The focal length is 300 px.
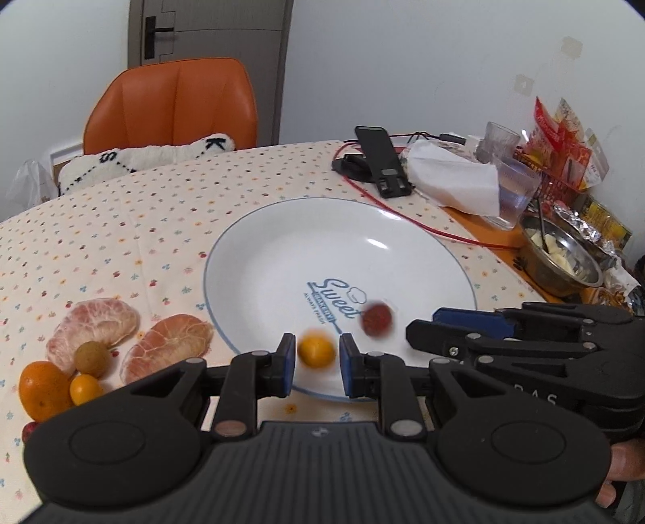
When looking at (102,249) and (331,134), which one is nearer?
(102,249)

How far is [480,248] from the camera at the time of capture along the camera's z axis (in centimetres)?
33.3

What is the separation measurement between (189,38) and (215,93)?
0.95 m

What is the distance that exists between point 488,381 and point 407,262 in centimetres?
19.9

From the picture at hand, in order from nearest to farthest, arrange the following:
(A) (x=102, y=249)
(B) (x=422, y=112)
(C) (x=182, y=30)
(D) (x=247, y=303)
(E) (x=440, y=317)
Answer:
(E) (x=440, y=317) → (D) (x=247, y=303) → (A) (x=102, y=249) → (B) (x=422, y=112) → (C) (x=182, y=30)

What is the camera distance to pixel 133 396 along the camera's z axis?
0.06 m

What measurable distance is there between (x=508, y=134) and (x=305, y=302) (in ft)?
1.73

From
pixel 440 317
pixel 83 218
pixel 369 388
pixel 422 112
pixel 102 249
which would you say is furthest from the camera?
pixel 422 112

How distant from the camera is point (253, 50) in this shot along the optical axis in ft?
4.23

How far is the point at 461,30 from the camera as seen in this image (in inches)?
24.18

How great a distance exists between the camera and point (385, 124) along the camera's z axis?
1.03 meters

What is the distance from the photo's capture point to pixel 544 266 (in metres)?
0.28

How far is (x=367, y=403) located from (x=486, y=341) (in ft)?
0.29

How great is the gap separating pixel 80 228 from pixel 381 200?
0.39 metres

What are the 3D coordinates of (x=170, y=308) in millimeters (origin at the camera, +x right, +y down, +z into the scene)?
(-118, 30, 216)

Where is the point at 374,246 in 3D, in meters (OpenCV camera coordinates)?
(0.052, -0.023, 0.283)

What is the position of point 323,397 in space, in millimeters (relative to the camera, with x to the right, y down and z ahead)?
(2, 64, 143)

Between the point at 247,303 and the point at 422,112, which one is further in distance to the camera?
the point at 422,112

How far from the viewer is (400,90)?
0.92m

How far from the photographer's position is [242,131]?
609 mm

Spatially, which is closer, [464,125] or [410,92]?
[464,125]

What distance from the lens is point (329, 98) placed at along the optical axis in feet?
4.08

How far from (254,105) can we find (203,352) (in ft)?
1.98
